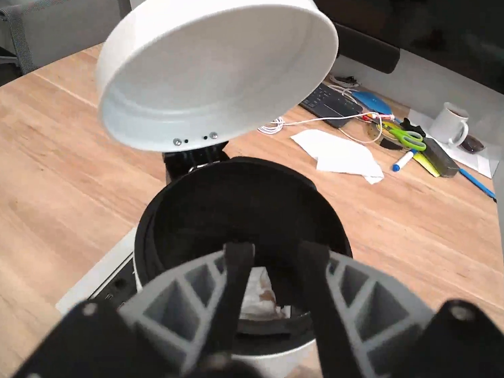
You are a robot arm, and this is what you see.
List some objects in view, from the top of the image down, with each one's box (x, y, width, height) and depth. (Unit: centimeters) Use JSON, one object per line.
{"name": "black soundbar", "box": [334, 22, 66, 51], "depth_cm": 88.1}
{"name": "black keyboard", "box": [300, 83, 63, 45], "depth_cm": 91.5}
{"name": "white mug", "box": [429, 102, 40, 44], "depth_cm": 89.2}
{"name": "green scissors", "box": [382, 122, 44, 30], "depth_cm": 83.8}
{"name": "white paper napkin", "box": [291, 129, 93, 55], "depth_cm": 73.4}

